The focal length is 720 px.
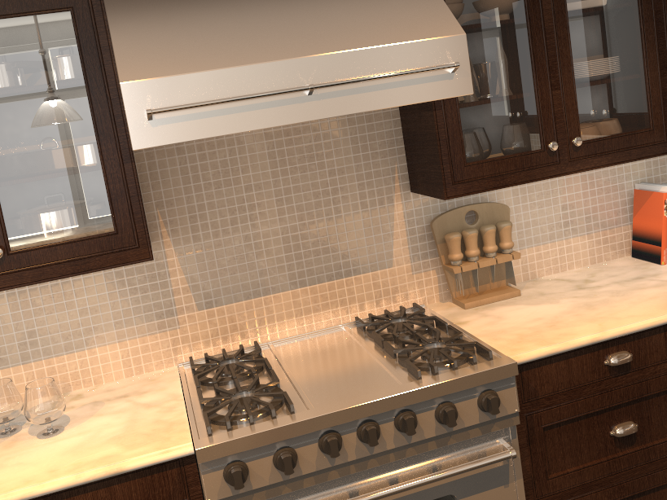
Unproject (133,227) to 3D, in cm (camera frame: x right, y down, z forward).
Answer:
(-58, -7, 207)

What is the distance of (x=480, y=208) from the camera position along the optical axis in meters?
2.62

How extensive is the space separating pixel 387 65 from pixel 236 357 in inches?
43.7

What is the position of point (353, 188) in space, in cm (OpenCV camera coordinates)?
(7, -22, 254)

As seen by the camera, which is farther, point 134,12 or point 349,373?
point 349,373

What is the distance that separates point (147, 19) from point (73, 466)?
1168mm

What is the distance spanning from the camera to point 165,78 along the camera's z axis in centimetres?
174

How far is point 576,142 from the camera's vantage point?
7.84 ft

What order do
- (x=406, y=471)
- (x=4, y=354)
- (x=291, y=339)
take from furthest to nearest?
(x=291, y=339) > (x=4, y=354) > (x=406, y=471)

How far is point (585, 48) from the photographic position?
7.80ft

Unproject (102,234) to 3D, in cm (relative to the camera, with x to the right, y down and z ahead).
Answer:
(-66, -4, 205)

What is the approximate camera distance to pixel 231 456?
6.20ft

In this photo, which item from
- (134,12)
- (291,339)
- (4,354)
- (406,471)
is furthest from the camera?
(291,339)

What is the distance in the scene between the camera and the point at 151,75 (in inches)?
68.5

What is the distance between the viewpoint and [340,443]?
194 cm

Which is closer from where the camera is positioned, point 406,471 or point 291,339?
point 406,471

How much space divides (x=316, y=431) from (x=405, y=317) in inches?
29.5

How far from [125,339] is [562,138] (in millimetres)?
1609

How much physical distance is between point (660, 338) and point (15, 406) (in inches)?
76.7

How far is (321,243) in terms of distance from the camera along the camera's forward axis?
8.35 feet

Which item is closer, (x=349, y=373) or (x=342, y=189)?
(x=349, y=373)

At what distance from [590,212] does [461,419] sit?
1.18 m

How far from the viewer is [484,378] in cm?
203
